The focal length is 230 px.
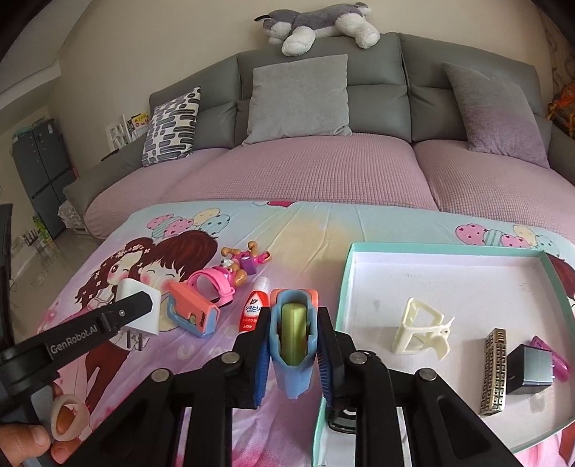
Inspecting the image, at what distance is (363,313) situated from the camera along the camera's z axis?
213 millimetres

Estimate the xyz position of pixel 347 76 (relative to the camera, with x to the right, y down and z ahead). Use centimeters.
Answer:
(23.9, -64.8, 77.3)

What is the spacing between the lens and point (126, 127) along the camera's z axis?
1.381 metres

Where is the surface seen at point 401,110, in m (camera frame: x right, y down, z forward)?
(0.438, -0.492, 0.741)

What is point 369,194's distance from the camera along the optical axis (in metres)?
0.418

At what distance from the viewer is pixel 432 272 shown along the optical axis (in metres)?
0.230

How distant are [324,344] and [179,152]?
1135 mm

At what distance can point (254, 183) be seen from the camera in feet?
1.753

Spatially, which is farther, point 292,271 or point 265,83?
point 265,83

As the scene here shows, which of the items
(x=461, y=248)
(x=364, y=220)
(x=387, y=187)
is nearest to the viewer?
(x=461, y=248)

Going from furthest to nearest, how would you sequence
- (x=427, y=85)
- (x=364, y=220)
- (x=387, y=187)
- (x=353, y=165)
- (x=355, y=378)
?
1. (x=427, y=85)
2. (x=353, y=165)
3. (x=387, y=187)
4. (x=364, y=220)
5. (x=355, y=378)

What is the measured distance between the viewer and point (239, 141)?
1035 mm

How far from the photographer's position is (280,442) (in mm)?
129

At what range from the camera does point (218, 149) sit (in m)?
1.050

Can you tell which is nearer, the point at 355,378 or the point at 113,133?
the point at 355,378

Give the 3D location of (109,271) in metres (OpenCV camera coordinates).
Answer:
(-0.346, 0.065, 0.349)

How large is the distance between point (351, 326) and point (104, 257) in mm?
505

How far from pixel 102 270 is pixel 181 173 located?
576mm

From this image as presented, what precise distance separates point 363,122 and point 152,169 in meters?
0.992

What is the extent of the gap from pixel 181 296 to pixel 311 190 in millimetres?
325

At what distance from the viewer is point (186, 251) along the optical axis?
34.9 centimetres

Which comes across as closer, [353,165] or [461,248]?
[461,248]

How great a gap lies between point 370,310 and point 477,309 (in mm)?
124
